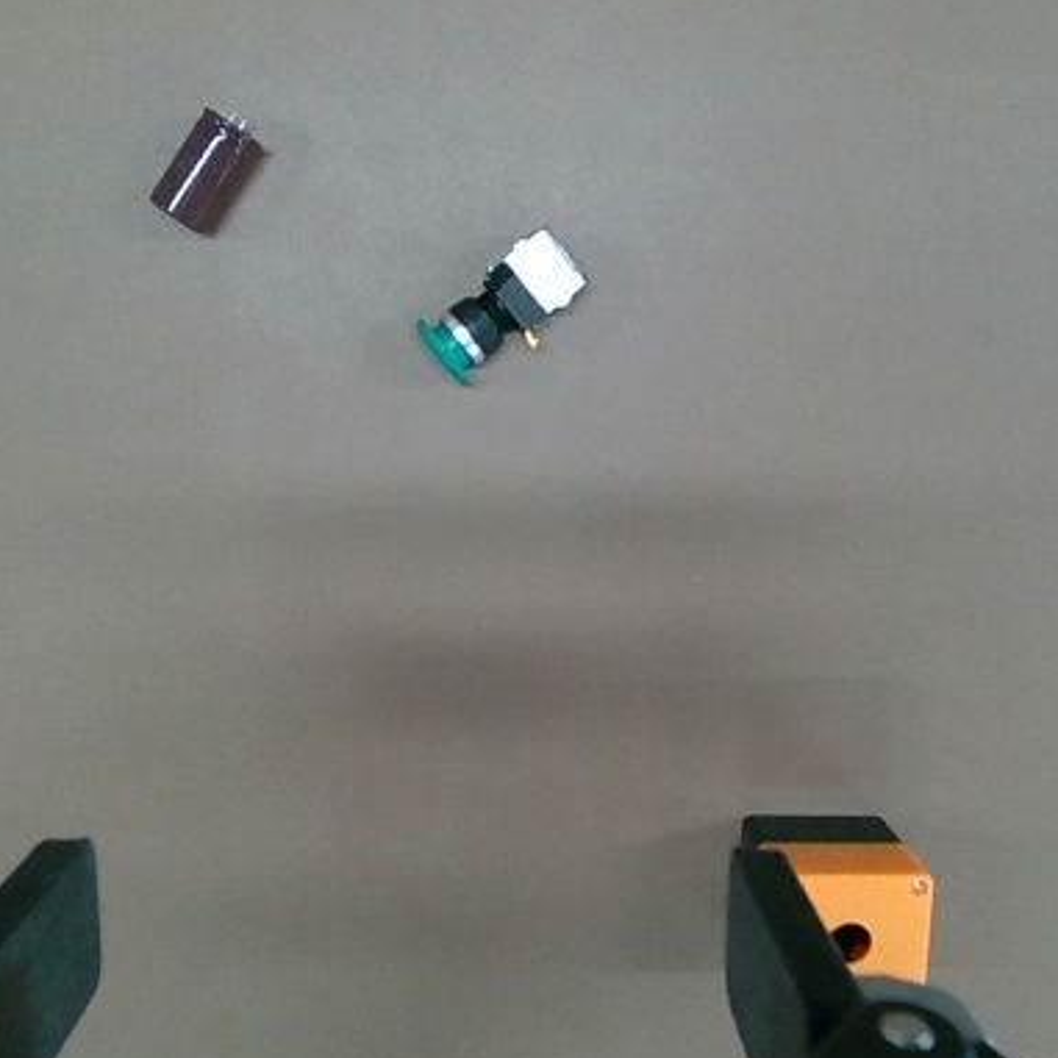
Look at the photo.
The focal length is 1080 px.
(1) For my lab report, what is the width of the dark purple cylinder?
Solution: Roughly 1.2 inches
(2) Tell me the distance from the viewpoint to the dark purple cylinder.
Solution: Roughly 19.4 inches
